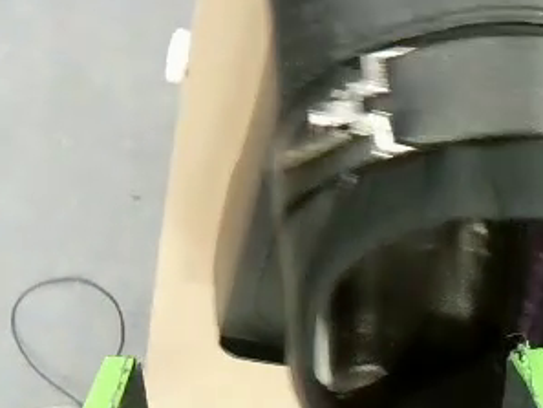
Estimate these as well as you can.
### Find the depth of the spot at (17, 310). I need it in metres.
1.22

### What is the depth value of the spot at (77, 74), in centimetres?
113

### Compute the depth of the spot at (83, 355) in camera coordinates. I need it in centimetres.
125

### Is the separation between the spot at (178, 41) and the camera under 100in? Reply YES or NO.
YES

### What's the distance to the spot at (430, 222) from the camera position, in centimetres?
13

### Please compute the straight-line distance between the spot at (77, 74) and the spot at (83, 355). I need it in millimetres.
542

